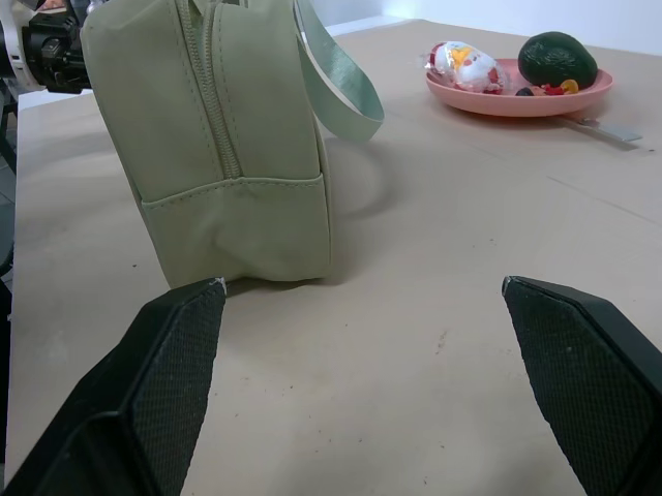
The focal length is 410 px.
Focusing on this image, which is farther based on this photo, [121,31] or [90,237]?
[90,237]

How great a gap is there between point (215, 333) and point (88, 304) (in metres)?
0.202

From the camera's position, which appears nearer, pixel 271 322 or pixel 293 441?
pixel 293 441

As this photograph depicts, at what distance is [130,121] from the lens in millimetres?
178

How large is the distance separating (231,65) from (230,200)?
0.062 m

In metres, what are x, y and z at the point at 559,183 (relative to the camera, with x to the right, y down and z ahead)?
(0.175, -0.048, 0.305)

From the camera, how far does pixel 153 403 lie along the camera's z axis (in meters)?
0.062

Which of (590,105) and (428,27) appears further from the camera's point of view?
(428,27)

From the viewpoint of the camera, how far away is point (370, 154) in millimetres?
375

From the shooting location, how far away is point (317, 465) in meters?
0.160

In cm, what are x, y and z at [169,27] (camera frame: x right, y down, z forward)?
(-6.4, -9.1, 16.6)

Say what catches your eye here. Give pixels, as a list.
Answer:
- fabric strap [341, 76]

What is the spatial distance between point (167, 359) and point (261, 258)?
6.19 inches

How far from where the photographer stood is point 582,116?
390mm

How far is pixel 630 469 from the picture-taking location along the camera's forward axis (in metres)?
0.061

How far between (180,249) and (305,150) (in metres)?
0.082

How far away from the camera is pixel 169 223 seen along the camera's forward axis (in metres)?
0.201

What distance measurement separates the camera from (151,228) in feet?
0.661
